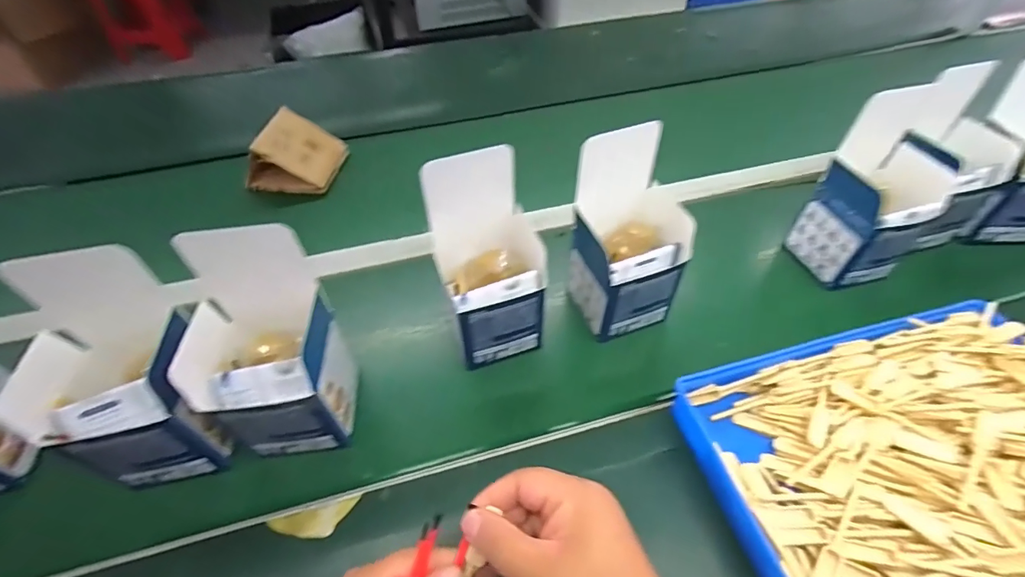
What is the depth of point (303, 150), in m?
0.614
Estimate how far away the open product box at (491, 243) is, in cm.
41.8
